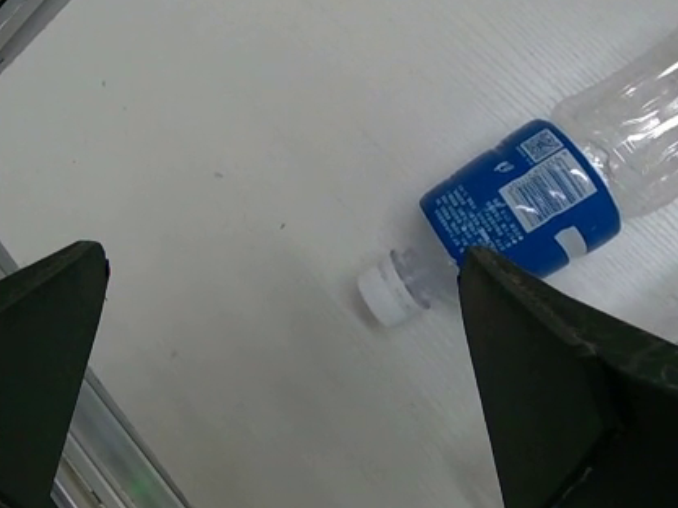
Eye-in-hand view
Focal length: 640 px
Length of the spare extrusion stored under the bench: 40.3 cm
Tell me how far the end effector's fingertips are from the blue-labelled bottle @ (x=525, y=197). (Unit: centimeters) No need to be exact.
15 cm

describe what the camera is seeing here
A clear plastic bottle with a blue label and white cap lies on a pale tabletop, with two dark gripper fingers in the foreground and metal framing at the left edge.

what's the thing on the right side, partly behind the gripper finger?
It's a clear plastic bottle.

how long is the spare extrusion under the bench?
The spare extrusion is 40.3 cm long.

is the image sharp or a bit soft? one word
Soft

